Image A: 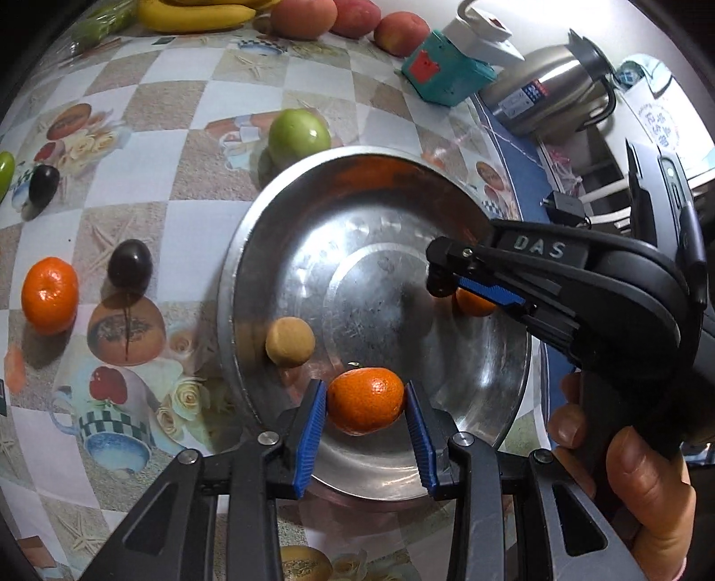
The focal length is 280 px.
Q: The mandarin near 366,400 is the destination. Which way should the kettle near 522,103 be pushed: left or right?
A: left
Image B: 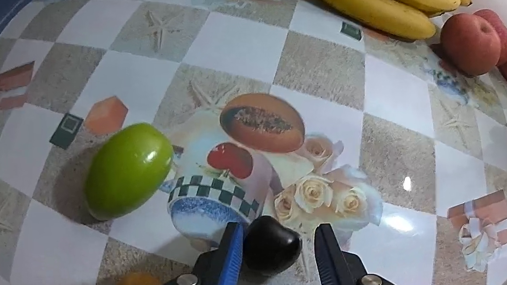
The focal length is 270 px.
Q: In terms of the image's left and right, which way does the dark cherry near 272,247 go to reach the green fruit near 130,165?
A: left
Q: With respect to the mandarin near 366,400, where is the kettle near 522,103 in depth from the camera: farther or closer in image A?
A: farther
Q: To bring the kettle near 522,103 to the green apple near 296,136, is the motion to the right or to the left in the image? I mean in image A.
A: left
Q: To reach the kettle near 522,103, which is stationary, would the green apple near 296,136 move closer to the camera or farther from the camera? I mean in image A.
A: farther
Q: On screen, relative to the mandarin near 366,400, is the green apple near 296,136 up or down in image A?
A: up
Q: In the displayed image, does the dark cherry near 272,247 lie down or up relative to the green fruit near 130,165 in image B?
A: down
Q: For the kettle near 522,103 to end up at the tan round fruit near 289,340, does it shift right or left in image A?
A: left
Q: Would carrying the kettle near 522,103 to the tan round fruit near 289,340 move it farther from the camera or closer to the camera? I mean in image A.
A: closer
